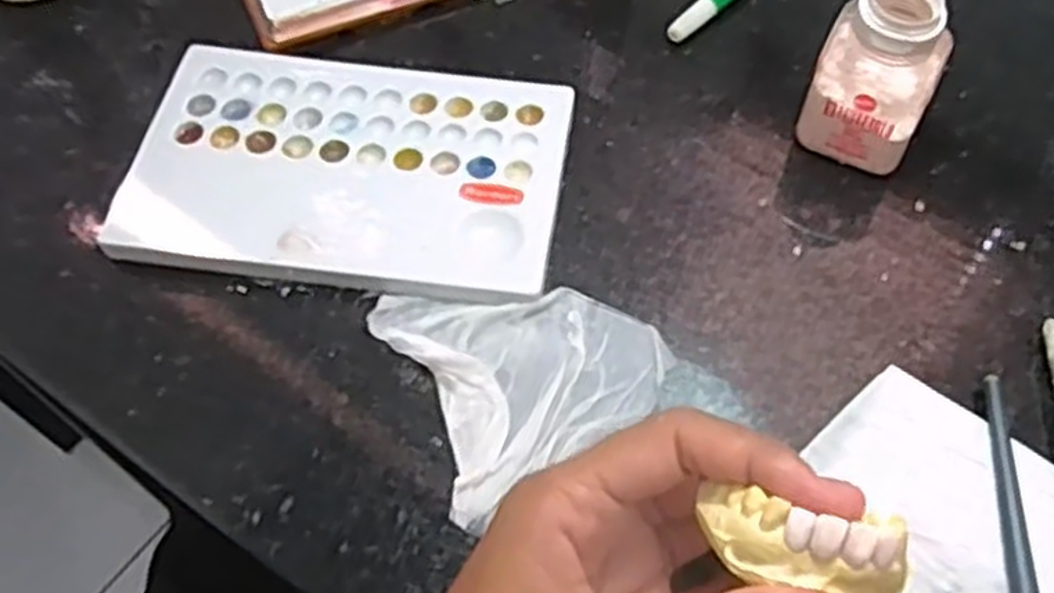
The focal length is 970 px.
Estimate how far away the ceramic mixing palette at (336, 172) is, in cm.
35.9
